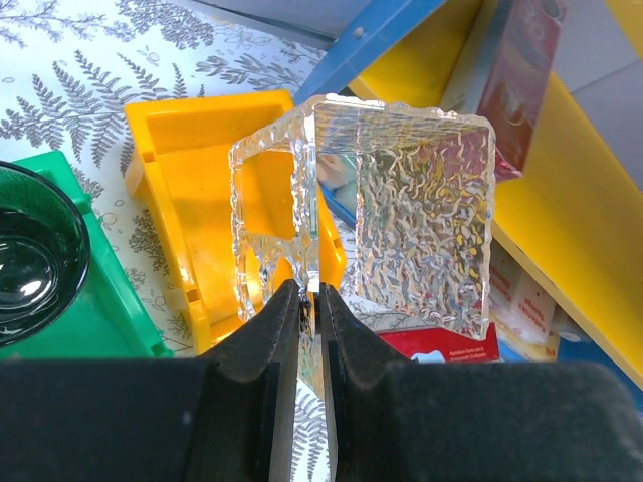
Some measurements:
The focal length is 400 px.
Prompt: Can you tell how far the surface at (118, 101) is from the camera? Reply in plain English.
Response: Measured from the camera, the surface at (118, 101) is 30.8 cm away.

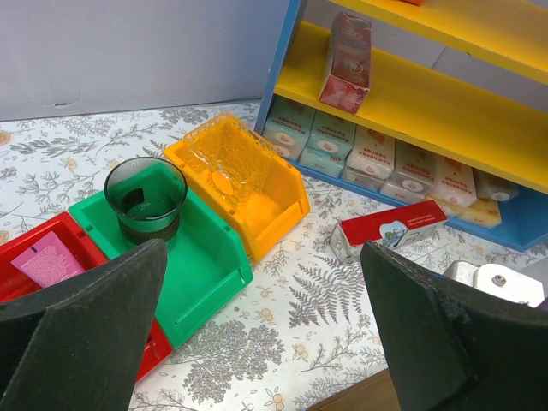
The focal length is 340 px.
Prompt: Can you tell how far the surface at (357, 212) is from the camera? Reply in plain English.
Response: Measured from the camera, the surface at (357, 212) is 54.5 cm away.

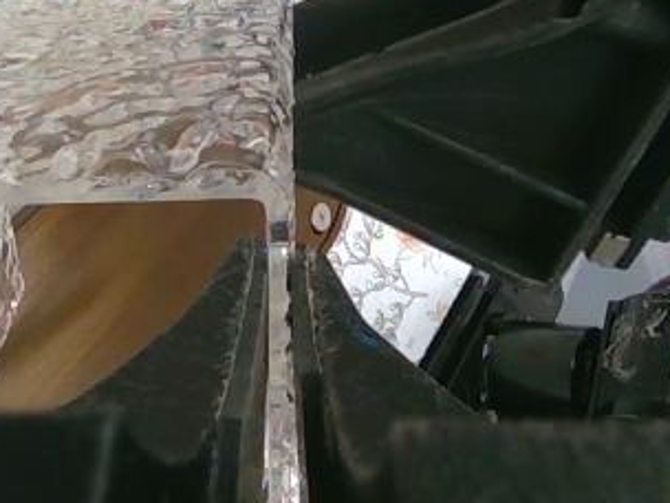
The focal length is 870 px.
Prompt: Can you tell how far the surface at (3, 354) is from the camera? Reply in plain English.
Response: Measured from the camera, the surface at (3, 354) is 24.3 cm away.

